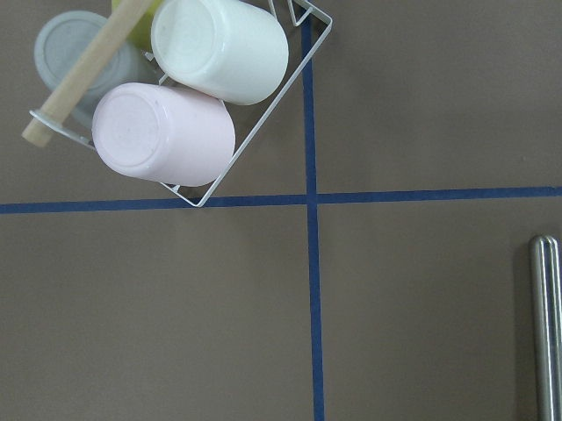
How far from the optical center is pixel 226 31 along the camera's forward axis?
24.8cm

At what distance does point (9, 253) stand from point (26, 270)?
0.026 m

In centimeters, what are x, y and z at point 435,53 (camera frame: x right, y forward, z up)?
(15.3, 40.5, 15.8)

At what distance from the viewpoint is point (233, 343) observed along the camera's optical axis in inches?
15.62

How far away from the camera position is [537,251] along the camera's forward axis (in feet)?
1.239

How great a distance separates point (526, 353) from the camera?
386 millimetres

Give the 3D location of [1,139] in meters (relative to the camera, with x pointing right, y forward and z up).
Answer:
(-0.286, 0.415, 0.075)

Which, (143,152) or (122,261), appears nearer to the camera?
(143,152)

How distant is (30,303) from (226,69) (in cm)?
31.8

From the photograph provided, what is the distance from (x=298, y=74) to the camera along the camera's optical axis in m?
0.408

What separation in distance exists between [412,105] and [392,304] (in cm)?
19.6

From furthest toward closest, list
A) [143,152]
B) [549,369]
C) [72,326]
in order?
[72,326] → [549,369] → [143,152]

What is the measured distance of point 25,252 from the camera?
1.343 feet

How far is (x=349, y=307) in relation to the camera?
0.395 meters

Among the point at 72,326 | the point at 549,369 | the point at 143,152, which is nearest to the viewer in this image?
the point at 143,152

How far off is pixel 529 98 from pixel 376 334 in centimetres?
27.5

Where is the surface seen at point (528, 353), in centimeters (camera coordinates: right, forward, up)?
(23.4, 38.6, -13.4)

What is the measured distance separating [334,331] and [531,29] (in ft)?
1.170

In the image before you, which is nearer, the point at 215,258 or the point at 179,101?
the point at 179,101

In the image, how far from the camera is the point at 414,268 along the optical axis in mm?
394

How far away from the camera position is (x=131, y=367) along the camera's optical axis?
400mm

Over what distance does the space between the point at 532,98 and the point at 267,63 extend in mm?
277
